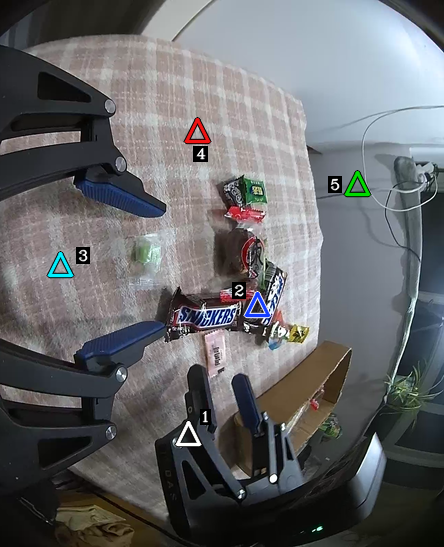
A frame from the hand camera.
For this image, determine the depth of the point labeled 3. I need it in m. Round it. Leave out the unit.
0.10

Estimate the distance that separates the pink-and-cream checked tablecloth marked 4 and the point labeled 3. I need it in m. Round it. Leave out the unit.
0.15

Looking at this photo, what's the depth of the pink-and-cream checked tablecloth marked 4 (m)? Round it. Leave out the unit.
0.15

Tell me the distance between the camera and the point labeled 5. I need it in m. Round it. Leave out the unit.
0.51

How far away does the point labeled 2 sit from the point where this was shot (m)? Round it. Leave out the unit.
0.20

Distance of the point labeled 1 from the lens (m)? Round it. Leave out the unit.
0.10

